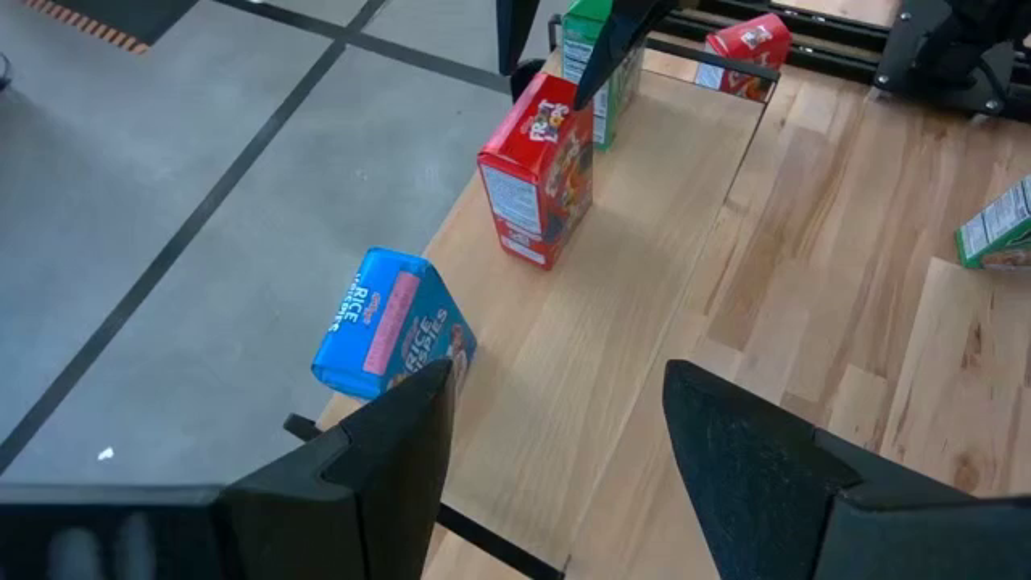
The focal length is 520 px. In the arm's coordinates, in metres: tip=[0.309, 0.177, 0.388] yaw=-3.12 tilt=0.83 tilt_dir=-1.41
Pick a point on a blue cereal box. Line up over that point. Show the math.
Blue cereal box: pixel (398, 329)
Going straight down, the gripper lands at: (594, 500)
Error right in the image ~ -0.090 m
Error up in the image ~ 0.070 m
Image right, in the arm's axes = (cos(yaw), sin(yaw)) = (cos(-3.12), sin(-3.12)) = (-1.000, -0.022)
Image up, in the arm's axes = (-sin(yaw), cos(yaw)) = (0.022, -1.000)
Move = error right * image right + error up * image up = -0.090 * (-1.000, -0.022) + 0.070 * (0.022, -1.000) = (0.092, -0.068) m
New position = tip + move = (0.309, 0.177) + (0.092, -0.068) = (0.401, 0.109) m
Length of the move = sqrt(0.092**2 + (-0.068)**2) = 0.114 m
Lined up before the move (within 0.02 m)? 0.114 >= 0.02, so no
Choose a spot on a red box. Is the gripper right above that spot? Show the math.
Red box: pixel (538, 150)
Going straight down, the gripper lands at: (594, 500)
Error right in the image ~ -0.016 m
Error up in the image ~ 0.171 m
Image right, in the arm's axes = (cos(yaw), sin(yaw)) = (cos(-3.12), sin(-3.12)) = (-1.000, -0.022)
Image up, in the arm's axes = (-sin(yaw), cos(yaw)) = (0.022, -1.000)
Move = error right * image right + error up * image up = -0.016 * (-1.000, -0.022) + 0.171 * (0.022, -1.000) = (0.020, -0.171) m
New position = tip + move = (0.309, 0.177) + (0.020, -0.171) = (0.329, 0.006) m
Length of the move = sqrt(0.020**2 + (-0.171)**2) = 0.172 m
Lined up (within 0.02 m)? 0.172 >= 0.02, so no
